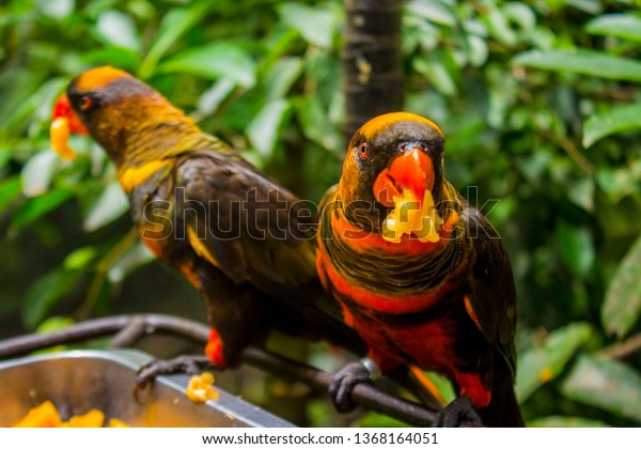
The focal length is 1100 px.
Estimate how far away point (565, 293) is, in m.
0.853
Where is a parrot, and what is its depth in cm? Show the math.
Position in the image: (206, 216)
Opposite edges: (78, 75), (354, 351)
Apparent size = √((354 - 78)² + (351 - 75)²) = 390 px
Physical size ≈ 22.8 cm
Distance from the camera = focal length × physical size / apparent size = 1100 × 22.8 / 390 = 64.3 cm
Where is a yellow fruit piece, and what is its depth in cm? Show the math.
Position in the image: (412, 218)
Opposite edges: (382, 223), (437, 215)
Apparent size = √((437 - 382)² + (223 - 215)²) = 56 px
Physical size ≈ 2.4 cm
Distance from the camera = focal length × physical size / apparent size = 1100 × 2.4 / 56 = 47.1 cm
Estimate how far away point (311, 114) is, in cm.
75.4
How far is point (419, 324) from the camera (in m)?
0.545
